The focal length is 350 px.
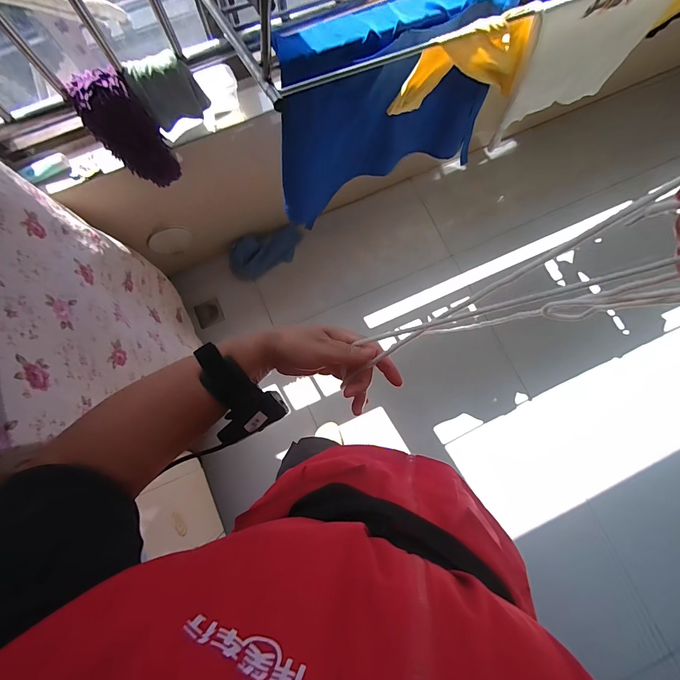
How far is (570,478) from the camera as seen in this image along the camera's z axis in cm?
125.9

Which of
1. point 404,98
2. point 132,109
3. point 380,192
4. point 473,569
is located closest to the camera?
point 473,569

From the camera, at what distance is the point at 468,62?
25.34 inches

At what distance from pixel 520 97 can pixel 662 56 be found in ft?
4.695

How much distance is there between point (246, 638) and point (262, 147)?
136.4 centimetres

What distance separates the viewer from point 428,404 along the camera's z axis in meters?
1.343

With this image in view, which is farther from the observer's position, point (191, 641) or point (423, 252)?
point (423, 252)

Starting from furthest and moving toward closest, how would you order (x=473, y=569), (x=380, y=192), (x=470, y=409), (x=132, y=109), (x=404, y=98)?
1. (x=380, y=192)
2. (x=470, y=409)
3. (x=132, y=109)
4. (x=404, y=98)
5. (x=473, y=569)

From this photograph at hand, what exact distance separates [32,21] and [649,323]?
1966 millimetres

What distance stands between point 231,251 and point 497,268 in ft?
3.409

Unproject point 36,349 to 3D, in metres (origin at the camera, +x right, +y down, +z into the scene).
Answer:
(-0.518, 0.017, 0.594)

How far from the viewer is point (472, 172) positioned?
1.490 m

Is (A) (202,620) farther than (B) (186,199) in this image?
No

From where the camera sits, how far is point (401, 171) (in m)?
1.434

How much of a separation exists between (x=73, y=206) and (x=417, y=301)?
1135 millimetres

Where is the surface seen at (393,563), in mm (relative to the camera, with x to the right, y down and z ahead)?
(37, 154, 240)

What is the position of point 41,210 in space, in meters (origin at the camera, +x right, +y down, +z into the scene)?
(-0.614, -0.267, 0.716)

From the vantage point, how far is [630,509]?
1.229m

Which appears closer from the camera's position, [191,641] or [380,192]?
[191,641]

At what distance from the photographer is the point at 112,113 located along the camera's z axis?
29.01 inches

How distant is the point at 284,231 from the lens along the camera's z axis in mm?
1346

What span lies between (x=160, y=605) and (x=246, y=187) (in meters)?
1.324

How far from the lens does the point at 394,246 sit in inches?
57.40
